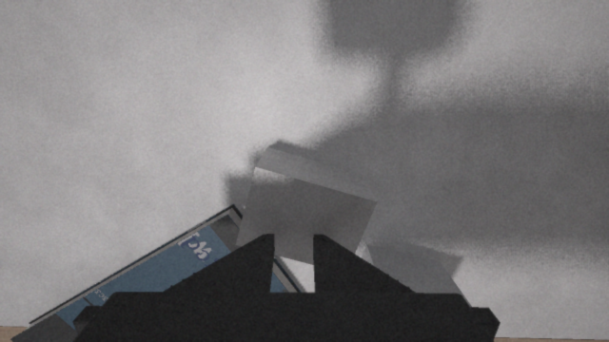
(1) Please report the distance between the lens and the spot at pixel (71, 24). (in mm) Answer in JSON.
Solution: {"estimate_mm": 130}
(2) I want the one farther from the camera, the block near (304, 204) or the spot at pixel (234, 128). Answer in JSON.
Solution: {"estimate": "spot at pixel (234, 128)"}
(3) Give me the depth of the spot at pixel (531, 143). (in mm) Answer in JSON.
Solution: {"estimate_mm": 145}
